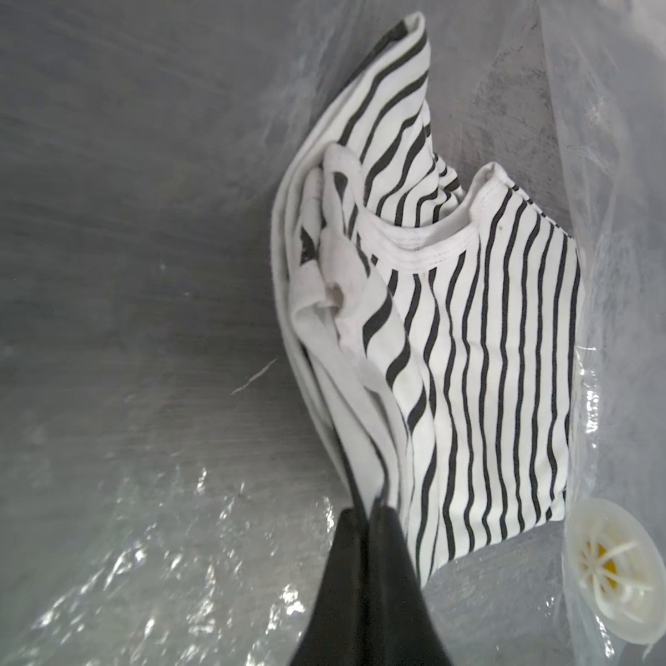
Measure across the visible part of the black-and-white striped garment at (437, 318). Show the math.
Physical size ≈ 26.7 cm
Edges: (335, 101), (535, 524)
Size in pixels = √((535 − 335)² + (524 − 101)²) = 468 px
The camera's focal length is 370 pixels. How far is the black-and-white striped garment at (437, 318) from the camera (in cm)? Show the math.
Distance = focal length × physical size / size in pixels = 370 × 26.7 / 468 = 21.1 cm
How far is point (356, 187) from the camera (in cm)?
16.1
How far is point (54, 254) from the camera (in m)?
0.130
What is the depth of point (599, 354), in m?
0.317
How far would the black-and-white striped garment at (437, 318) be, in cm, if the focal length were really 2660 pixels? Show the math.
Distance = focal length × physical size / size in pixels = 2660 × 26.7 / 468 = 151.8 cm
